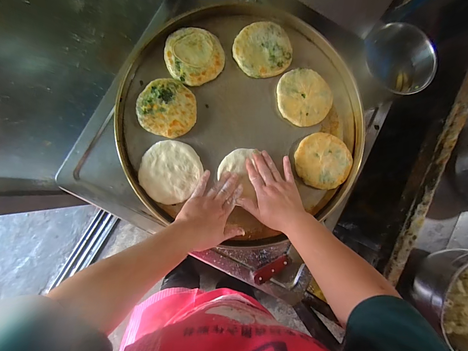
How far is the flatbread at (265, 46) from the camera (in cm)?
53.1
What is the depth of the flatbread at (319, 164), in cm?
52.7
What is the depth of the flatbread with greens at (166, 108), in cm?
49.8
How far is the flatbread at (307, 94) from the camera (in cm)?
53.0
